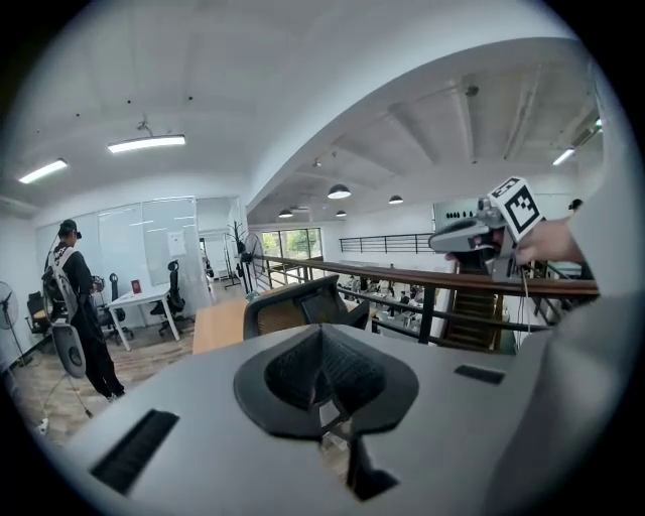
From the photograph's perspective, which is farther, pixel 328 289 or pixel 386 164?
pixel 386 164

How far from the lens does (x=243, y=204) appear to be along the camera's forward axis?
302.8cm

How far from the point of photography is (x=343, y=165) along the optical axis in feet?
14.82

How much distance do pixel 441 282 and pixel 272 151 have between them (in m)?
2.40

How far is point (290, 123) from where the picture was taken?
1406 millimetres

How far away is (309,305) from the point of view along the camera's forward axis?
15.40 inches

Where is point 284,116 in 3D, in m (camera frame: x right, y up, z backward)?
(-0.455, 1.743, -1.494)

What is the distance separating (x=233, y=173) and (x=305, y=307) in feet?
11.79

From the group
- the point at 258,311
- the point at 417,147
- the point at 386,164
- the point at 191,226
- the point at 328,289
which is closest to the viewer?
the point at 258,311

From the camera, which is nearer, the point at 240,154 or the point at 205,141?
the point at 205,141

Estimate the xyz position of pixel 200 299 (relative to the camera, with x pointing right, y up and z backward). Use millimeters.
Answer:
(-2497, -939, -2591)

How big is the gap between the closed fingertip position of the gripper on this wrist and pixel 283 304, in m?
0.29

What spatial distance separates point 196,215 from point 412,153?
6.02 m

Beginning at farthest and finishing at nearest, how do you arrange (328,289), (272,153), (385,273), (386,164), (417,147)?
(386,164), (417,147), (272,153), (385,273), (328,289)

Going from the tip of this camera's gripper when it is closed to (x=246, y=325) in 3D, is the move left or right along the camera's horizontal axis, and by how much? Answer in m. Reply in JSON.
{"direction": "left", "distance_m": 0.195}

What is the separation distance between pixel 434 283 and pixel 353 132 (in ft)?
12.36

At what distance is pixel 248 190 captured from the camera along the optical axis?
296.6 cm

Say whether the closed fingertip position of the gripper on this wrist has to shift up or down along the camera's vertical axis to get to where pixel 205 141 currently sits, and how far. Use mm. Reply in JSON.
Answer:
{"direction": "up", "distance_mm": 2303}

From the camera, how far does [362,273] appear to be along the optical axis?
1.10m

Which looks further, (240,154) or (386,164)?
(386,164)

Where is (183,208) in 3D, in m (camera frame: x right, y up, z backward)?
(-2.689, 0.914, -2.319)

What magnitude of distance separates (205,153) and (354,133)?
10.892 feet

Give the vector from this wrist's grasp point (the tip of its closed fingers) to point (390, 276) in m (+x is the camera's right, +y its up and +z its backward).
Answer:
(0.438, -0.089, -0.808)

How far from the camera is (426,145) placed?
10.911ft

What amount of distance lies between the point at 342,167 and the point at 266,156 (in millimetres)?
3319

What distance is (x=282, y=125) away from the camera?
5.126 ft

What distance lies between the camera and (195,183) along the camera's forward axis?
2.32 metres
